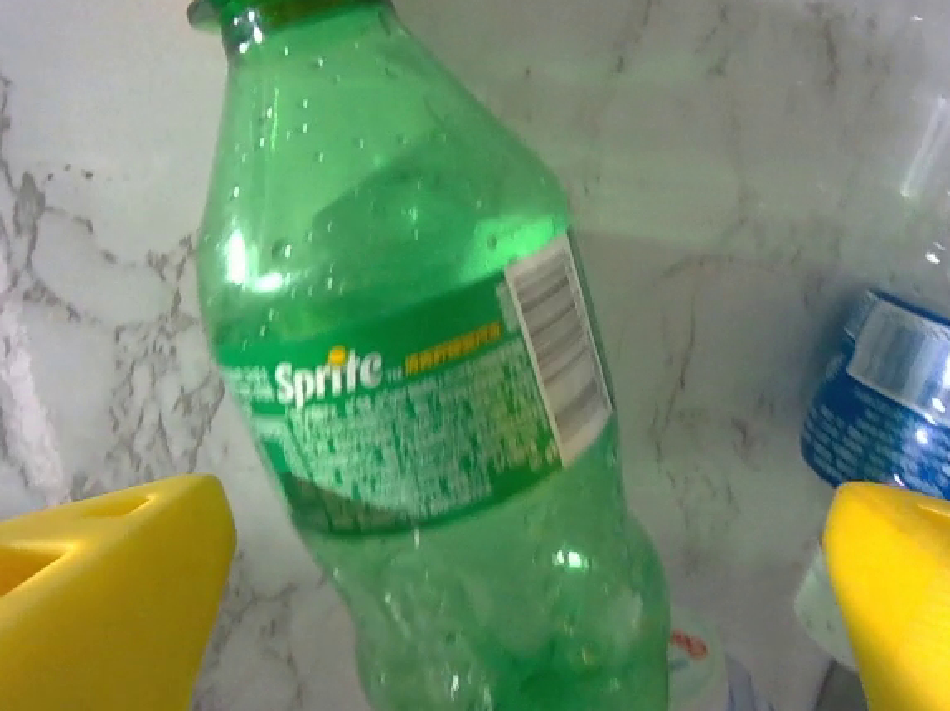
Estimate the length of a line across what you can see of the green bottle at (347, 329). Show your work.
Real span ≈ 5.3 cm
Edges: (220, 363), (579, 270)
Span in the image = √((579 - 220)² + (363 - 270)²) = 371 px
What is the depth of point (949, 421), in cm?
13.0
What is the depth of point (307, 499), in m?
0.090
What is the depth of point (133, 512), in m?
0.079
